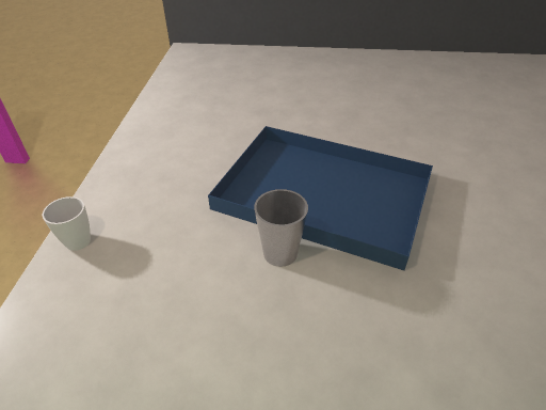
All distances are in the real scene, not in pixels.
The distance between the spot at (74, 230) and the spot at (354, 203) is 0.444 m.
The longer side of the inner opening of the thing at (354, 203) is 0.324 m.
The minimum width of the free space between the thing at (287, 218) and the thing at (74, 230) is 0.253 m.
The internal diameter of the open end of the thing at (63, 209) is 0.053 m.
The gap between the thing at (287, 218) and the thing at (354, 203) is 0.012 m.
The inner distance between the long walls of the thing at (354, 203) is 0.226 m.
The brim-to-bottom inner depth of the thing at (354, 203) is 0.030 m.
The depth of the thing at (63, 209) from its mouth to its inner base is 0.065 m.
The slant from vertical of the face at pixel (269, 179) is 90 deg.
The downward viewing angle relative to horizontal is 43 deg.
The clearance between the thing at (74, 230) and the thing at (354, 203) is 0.184 m.
